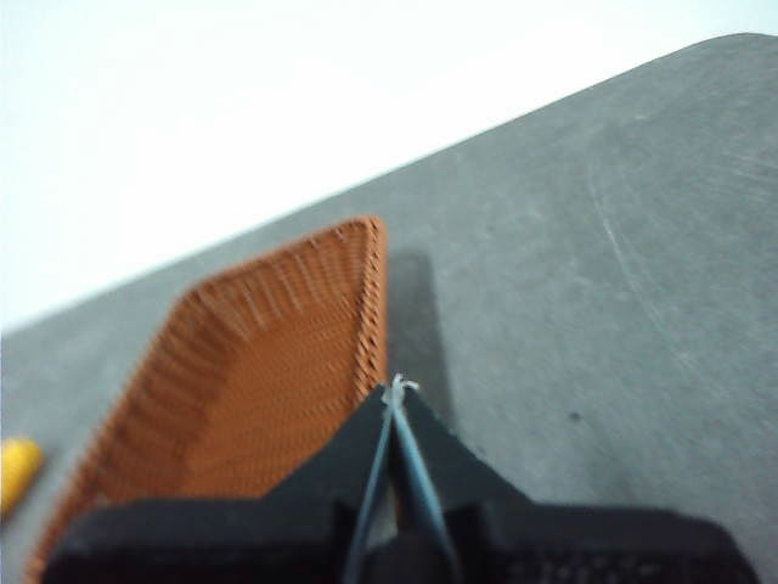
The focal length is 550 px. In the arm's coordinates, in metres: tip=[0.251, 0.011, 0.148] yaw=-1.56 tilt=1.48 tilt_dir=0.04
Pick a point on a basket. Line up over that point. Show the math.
Basket: at (269, 365)
Spot straight below the gripper: below the image
Error right in the image ~ -0.150 m
Error up in the image ~ 0.252 m
Image right, in the arm's axes = (cos(yaw), sin(yaw)) = (cos(-1.56), sin(-1.56)) = (0.011, -1.000)
Image up, in the arm's axes = (-sin(yaw), cos(yaw)) = (1.000, 0.011)
Move = error right * image right + error up * image up = -0.150 * (0.011, -1.000) + 0.252 * (1.000, 0.011) = (0.250, 0.153) m
Goal = tip + move = (0.251, 0.011) + (0.250, 0.153) = (0.501, 0.164) m
Distance to move = sqrt(0.250**2 + 0.153**2) = 0.293 m
Already lined up (within 0.02 m)? 0.293 >= 0.02, so no
